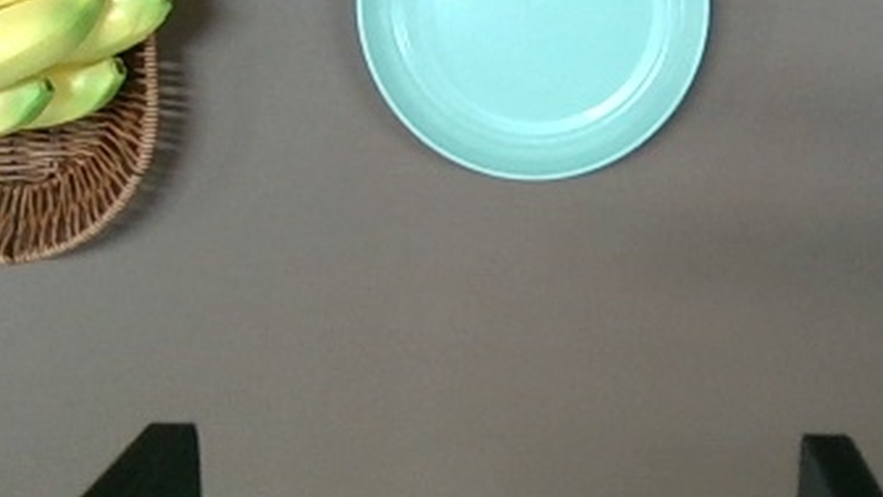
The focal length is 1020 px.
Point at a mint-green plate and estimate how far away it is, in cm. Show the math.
Pixel: (534, 6)
Edge pixels: (356, 3), (710, 3)
Size in the image = 710 − 356 = 354 px
Physical size ≈ 20.0 cm
Depth = focal length × physical size / size in the image = 1020 × 20.0 / 354 = 57.6 cm
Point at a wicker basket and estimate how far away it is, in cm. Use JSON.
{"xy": [6, 214], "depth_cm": 60.5}
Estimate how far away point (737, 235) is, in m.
0.621
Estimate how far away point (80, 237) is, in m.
0.587
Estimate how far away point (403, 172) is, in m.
0.615
